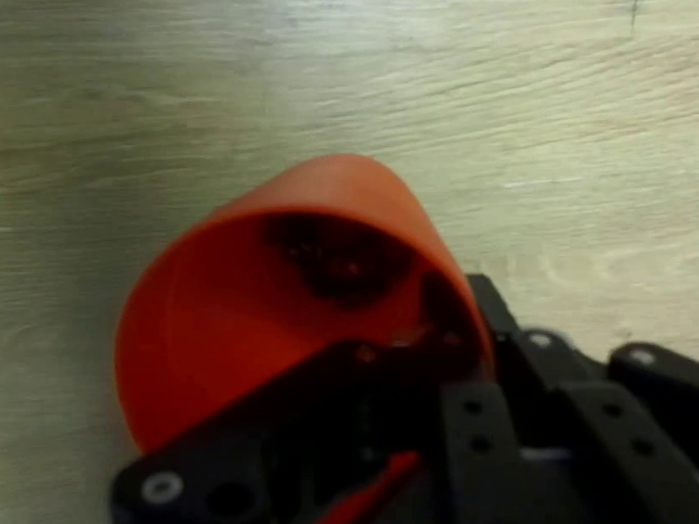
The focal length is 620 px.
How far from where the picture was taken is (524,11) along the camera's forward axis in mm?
283

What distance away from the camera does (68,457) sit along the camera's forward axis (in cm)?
31.0

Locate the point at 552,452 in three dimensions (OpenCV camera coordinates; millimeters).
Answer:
(32, 30, 100)

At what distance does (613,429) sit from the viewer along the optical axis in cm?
9.3

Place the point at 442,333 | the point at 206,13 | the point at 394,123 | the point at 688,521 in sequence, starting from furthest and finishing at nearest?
1. the point at 394,123
2. the point at 206,13
3. the point at 442,333
4. the point at 688,521

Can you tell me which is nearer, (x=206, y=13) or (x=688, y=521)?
(x=688, y=521)

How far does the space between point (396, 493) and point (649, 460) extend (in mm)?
35

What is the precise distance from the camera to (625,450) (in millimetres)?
89

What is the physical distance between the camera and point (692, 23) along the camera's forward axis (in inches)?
11.93

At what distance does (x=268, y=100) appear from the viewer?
27.1 centimetres

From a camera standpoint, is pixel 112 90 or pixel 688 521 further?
pixel 112 90

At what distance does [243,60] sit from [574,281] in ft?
0.68

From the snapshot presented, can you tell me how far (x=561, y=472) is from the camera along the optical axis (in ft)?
0.31

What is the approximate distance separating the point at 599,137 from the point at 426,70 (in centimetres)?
9.8

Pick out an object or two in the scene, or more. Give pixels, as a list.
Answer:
- cup [194, 314]

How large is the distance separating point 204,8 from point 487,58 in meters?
0.13

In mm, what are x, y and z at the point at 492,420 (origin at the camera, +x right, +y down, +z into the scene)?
(22, 24, 95)

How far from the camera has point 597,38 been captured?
0.29 meters
